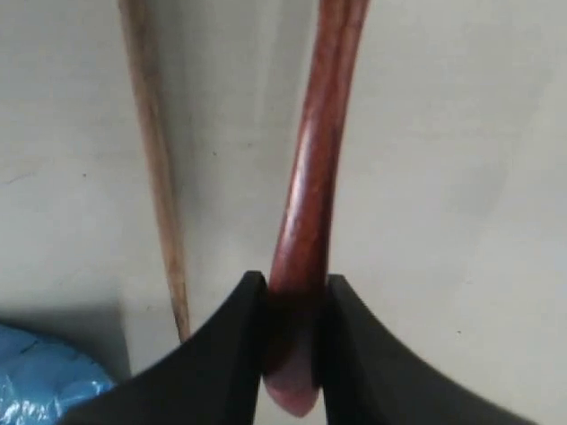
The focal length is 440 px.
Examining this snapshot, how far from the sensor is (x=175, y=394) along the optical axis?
0.06 m

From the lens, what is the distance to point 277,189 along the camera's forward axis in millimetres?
133

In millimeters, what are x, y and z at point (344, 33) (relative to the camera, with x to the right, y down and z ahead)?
(12, -35, 86)

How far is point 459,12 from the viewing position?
0.10 metres

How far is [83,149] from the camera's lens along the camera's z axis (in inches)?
4.83

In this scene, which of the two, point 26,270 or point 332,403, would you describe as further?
point 26,270

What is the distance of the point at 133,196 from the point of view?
0.14m

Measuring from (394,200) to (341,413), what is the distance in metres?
0.07

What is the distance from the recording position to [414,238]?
148mm

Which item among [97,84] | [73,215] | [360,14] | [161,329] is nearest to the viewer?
[360,14]

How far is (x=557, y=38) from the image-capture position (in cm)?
10.2

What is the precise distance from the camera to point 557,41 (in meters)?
0.10

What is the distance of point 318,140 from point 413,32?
35 millimetres

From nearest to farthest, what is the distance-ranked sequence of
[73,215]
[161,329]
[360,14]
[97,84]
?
[360,14] → [97,84] → [73,215] → [161,329]

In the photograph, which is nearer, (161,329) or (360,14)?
(360,14)

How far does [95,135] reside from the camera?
120mm

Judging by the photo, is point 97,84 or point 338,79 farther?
point 97,84

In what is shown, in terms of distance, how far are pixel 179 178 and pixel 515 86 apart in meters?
0.09

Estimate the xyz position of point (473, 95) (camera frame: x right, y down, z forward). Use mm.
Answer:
(48, -30, 112)

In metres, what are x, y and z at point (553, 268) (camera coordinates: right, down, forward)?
(0.095, 0.020, 0.158)

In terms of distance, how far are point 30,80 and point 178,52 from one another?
0.04m

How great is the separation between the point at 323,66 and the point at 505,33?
4.6cm
